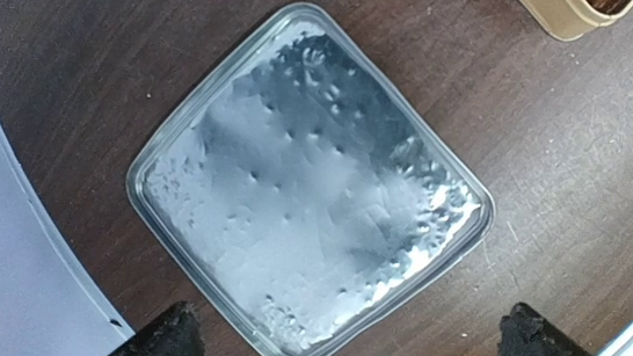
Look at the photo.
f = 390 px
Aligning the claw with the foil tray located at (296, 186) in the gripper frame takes 0.034 m left and 0.045 m down.
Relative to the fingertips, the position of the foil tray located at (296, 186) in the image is higher.
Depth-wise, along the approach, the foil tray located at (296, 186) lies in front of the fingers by 0.141 m.
